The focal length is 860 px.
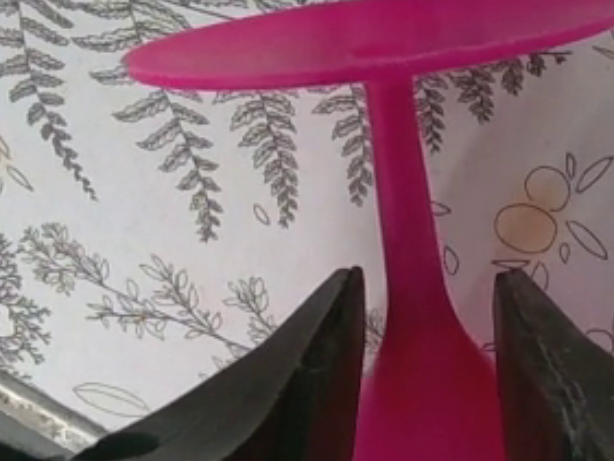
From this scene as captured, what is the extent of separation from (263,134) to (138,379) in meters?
0.07

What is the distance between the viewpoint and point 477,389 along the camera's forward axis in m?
0.14

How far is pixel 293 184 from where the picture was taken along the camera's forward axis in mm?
186

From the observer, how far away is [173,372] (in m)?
0.22

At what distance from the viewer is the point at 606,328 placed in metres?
0.18

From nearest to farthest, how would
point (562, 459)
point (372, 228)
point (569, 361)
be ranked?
point (562, 459) < point (569, 361) < point (372, 228)

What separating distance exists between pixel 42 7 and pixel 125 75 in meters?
0.02

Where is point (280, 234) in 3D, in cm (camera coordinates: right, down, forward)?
(-0.5, 0.1, 19.2)

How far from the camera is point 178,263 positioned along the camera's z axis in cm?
20.4

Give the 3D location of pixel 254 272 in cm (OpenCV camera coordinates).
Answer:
(-1.1, 0.9, 19.8)

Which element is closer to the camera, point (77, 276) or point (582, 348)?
point (582, 348)

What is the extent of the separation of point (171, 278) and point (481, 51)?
114mm

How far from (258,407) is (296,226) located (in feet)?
0.34

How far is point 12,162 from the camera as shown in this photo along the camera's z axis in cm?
20.7

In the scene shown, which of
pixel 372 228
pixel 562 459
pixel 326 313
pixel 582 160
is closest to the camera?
pixel 562 459

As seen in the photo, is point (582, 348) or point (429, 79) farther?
point (429, 79)

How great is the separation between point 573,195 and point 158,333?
0.10 metres

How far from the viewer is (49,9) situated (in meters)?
0.19

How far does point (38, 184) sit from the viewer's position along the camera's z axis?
0.680 feet

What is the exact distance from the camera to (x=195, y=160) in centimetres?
19.2

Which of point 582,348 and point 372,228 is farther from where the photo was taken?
point 372,228

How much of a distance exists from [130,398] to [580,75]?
0.450 feet

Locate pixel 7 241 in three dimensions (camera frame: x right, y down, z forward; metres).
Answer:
(-0.071, 0.002, 0.217)
